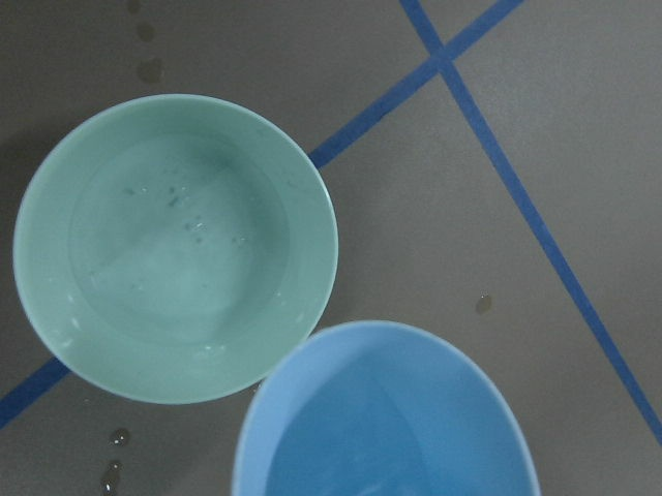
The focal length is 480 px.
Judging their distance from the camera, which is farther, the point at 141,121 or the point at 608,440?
the point at 608,440

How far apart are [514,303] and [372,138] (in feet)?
0.449

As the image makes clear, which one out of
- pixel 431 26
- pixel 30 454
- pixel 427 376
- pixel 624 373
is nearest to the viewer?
pixel 427 376

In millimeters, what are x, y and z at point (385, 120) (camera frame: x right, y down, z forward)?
(29, -67, 254)

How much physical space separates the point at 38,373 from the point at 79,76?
0.428 feet

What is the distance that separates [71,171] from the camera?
0.578 ft

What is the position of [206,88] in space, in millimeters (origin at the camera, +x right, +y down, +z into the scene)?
(-58, -73, 221)

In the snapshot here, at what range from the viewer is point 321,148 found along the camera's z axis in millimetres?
243

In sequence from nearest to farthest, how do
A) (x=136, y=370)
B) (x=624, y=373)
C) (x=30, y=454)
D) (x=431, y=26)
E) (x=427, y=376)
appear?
1. (x=427, y=376)
2. (x=136, y=370)
3. (x=30, y=454)
4. (x=431, y=26)
5. (x=624, y=373)

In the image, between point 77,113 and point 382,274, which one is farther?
point 382,274

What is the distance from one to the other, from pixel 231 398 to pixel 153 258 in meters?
0.079

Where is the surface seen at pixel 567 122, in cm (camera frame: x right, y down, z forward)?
(14.6, -7.6, 29.4)

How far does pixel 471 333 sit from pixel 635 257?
0.138 meters

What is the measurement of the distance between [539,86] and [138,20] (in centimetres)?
22.2

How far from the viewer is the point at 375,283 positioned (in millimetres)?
262

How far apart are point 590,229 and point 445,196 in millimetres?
112

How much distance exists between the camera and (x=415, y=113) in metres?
0.259

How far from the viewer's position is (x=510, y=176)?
28.4 centimetres

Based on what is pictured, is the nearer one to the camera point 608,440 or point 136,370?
point 136,370

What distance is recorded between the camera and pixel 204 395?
0.619 feet

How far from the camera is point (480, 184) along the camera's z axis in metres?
0.278

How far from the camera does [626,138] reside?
312 millimetres

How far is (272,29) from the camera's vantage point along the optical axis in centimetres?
22.9
